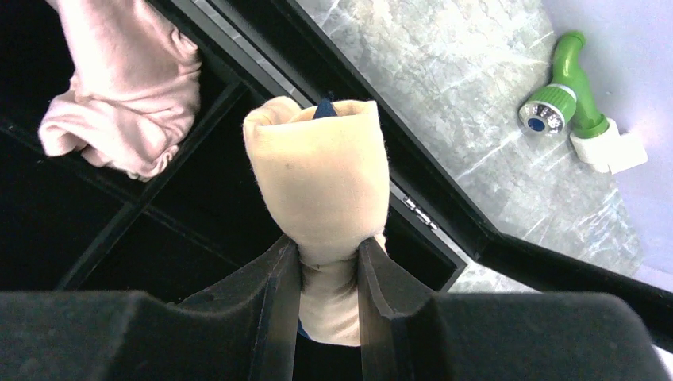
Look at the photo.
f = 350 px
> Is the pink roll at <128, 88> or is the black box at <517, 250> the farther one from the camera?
the black box
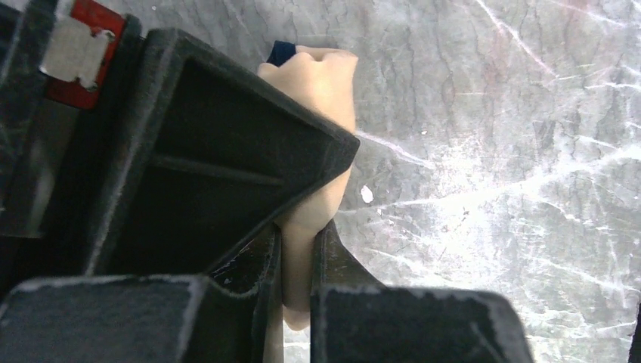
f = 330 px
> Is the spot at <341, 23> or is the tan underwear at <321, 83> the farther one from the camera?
the spot at <341, 23>
